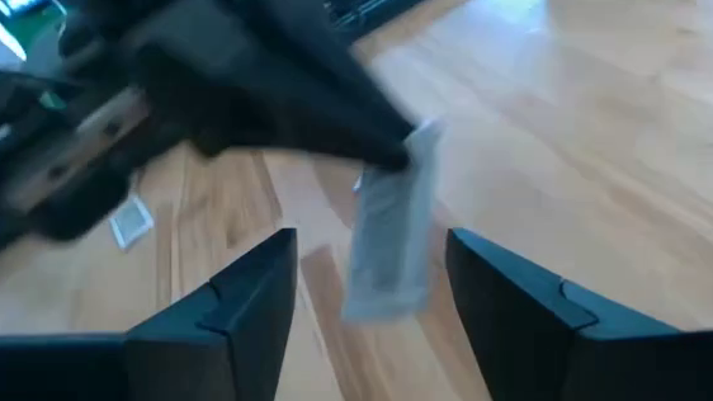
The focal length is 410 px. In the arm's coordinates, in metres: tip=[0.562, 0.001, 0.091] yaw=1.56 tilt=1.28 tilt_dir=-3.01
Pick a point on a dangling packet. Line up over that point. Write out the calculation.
Dangling packet: pixel (388, 230)
Spot straight below the gripper: (380, 248)
Gap right in the image ≈ 0.004 m
Gap up in the image ≈ 0.004 m
Image right, in the arm's axes = (cos(yaw), sin(yaw)) = (cos(1.56), sin(1.56)) = (0.011, 1.000)
Image up, in the arm's axes = (-sin(yaw), cos(yaw)) = (-1.000, 0.011)
Move = gap right * image right + gap up * image up = 0.004 * (0.011, 1.000) + 0.004 * (-1.000, 0.011) = (-0.004, 0.004) m
New position = tip + move = (0.562, 0.001) + (-0.004, 0.004) = (0.558, 0.005) m
Distance to move = sqrt((-0.004)^2 + 0.004^2) = 0.006 m
Already lined up (within 0.02 m)? 0.006 < 0.02, so yes
